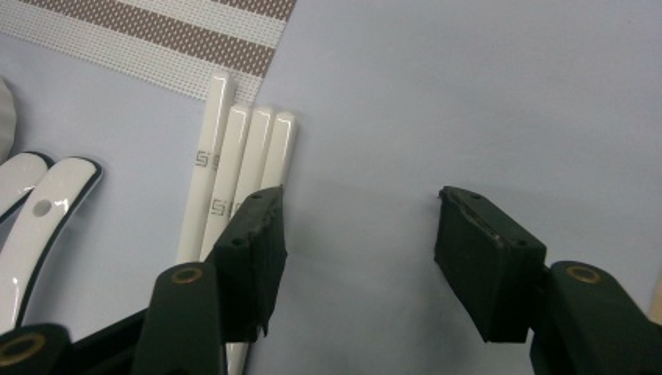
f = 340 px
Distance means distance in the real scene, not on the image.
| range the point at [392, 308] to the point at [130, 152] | 10.7cm. |
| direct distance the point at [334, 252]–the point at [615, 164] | 9.2cm. |
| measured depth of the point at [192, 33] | 12.6cm. |
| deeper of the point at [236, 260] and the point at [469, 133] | The point at [469, 133]. |
